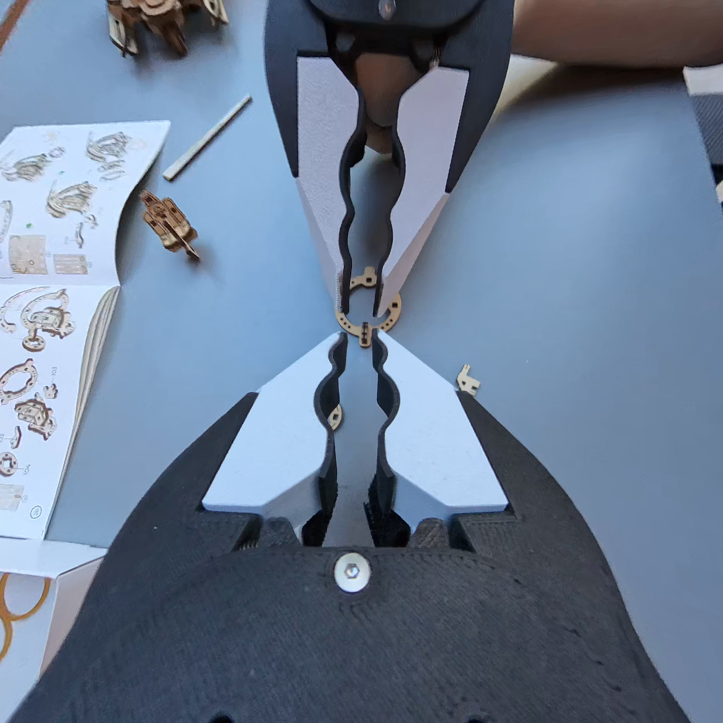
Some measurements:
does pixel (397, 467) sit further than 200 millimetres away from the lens No.
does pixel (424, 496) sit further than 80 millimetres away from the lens No.
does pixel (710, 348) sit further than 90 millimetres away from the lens Yes.
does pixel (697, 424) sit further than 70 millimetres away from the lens Yes.
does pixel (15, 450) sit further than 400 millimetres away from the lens No.
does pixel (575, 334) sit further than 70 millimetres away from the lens Yes.
